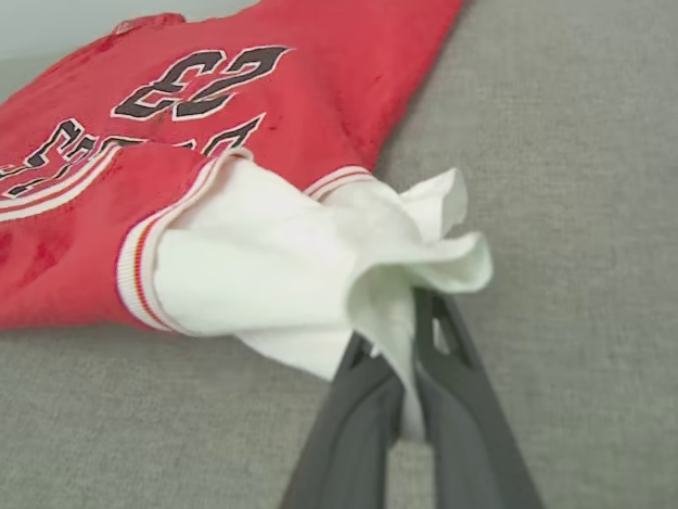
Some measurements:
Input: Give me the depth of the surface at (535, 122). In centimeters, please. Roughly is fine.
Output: 25 cm
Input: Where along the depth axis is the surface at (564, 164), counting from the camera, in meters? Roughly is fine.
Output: 0.23 m
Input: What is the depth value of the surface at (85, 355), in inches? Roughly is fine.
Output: 10 in
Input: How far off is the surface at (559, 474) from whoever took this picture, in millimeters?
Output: 157 mm
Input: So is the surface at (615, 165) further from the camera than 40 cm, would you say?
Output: no
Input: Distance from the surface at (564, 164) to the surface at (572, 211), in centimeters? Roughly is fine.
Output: 3 cm
